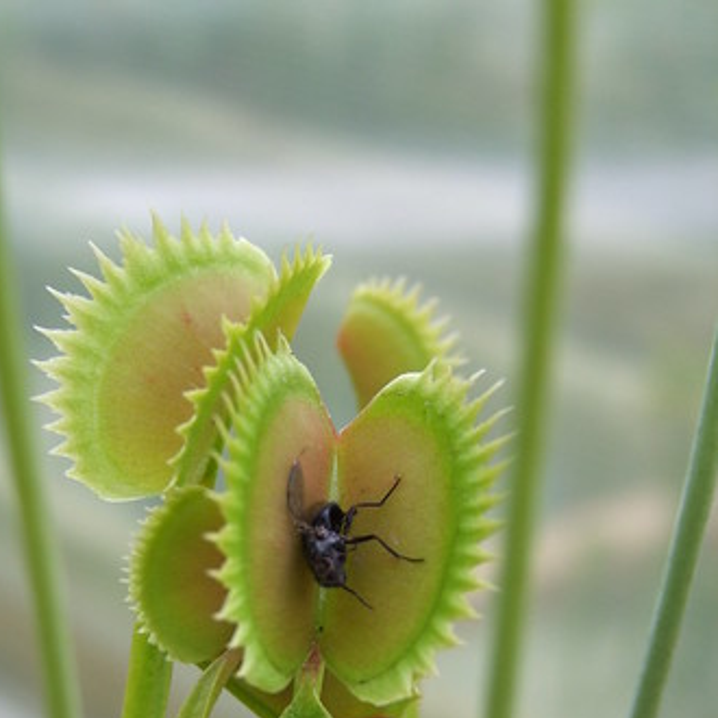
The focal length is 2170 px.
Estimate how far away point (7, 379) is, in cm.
9.0
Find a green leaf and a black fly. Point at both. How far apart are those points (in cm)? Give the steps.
Green leaf: at (412, 525), depth ≈ 12.0 cm
Black fly: at (331, 534), depth ≈ 12.0 cm
Gap across the image ≈ 0.4 cm
Depth gap = 12.0 - 12.0 = 0.0 cm
Straight-line distance = sqrt(gap across the image^2 + depth gap^2) = sqrt(0.4^2 + 0.0^2) = 0.4 cm
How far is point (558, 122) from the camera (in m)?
0.084
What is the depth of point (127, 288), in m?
0.125
